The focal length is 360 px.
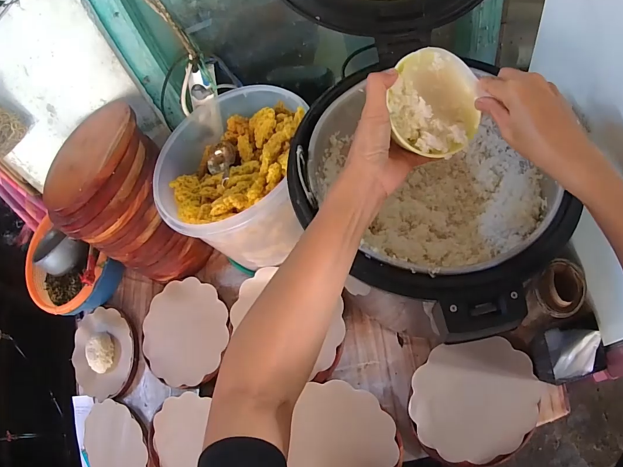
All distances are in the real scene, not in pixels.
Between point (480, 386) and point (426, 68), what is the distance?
1.708 feet

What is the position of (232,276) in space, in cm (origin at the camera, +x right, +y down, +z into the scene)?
(-18.0, 9.3, 79.7)

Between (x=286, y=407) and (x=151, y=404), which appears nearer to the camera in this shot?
(x=286, y=407)

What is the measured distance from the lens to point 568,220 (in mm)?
329

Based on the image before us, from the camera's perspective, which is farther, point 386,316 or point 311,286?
point 386,316

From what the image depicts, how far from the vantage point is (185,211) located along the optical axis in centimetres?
59.1

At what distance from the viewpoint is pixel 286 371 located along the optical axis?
0.903ft

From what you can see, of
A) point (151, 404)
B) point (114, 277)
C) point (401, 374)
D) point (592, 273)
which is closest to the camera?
point (592, 273)

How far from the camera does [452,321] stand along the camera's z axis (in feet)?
1.077

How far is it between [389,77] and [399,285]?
20.1cm

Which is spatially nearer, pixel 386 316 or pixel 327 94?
pixel 327 94

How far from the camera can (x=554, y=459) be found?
95.6 cm

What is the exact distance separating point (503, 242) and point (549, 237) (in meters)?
0.105

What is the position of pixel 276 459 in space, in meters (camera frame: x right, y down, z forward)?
(-0.083, 0.411, 0.572)

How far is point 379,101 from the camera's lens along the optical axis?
305 millimetres

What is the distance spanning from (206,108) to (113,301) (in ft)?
1.864

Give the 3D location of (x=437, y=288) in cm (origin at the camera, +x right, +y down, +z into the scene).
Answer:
(12.3, 5.4, 33.5)

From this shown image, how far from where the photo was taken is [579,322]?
1.539ft

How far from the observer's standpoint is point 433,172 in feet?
1.925

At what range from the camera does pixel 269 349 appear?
27.1 centimetres

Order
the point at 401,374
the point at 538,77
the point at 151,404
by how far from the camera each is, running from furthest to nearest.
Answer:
the point at 151,404 > the point at 401,374 > the point at 538,77

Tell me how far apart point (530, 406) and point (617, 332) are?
8.20 inches

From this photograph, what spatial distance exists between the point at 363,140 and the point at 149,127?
60.0 centimetres
